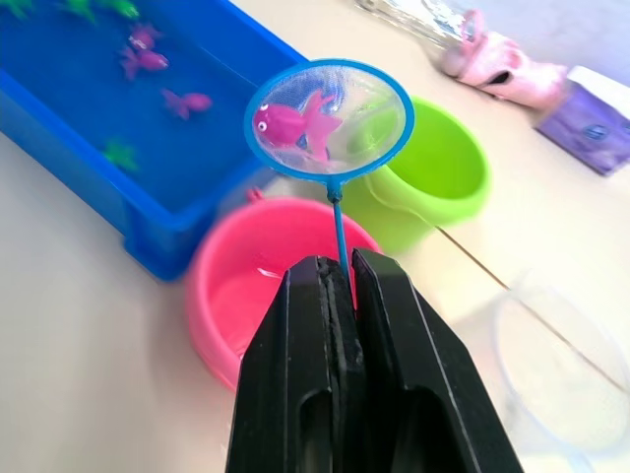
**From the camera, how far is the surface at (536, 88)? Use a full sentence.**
Relative to the camera, the surface at (536, 88) sits at a depth of 540 mm.

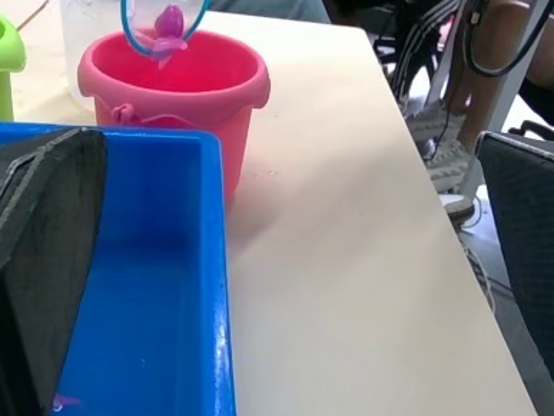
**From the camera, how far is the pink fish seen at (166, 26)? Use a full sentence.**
Relative to the camera, the pink fish seen at (166, 26) sits at a depth of 333 mm.

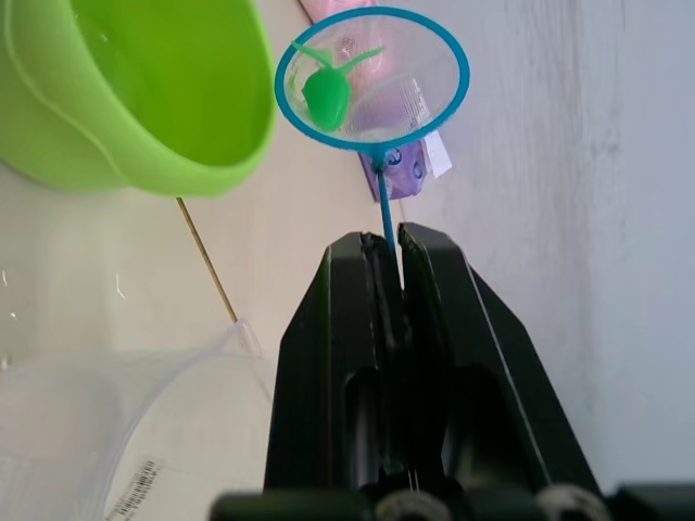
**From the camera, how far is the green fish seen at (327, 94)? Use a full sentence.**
Relative to the camera, the green fish seen at (327, 94) sits at a depth of 157 mm.

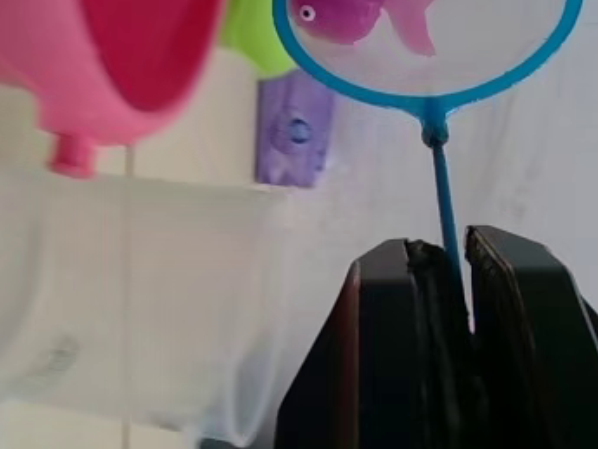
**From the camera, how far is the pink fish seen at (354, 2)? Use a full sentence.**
Relative to the camera, the pink fish seen at (354, 2) sits at a depth of 169 mm.

